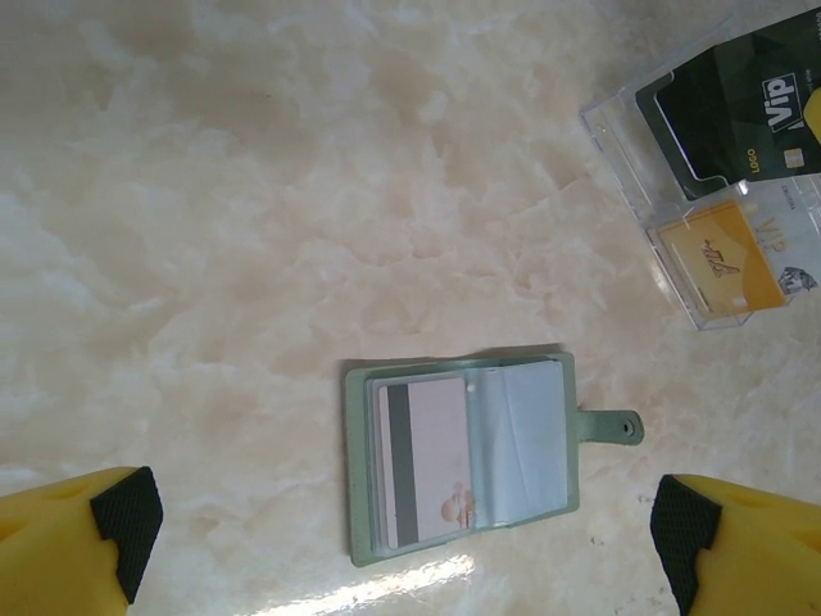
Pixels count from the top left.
Question: What is the remaining forward travel for the fingers to reach the open card holder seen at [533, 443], in centimetres? Reply in plain English.
Answer: Depth-wise, along the approach, the open card holder lies in front of the fingers by 17.5cm.

Question: So is the open card holder left of the fingers, or right of them? Reply in plain English.
Answer: Horizontally, the open card holder is offset from the gripper to the right.

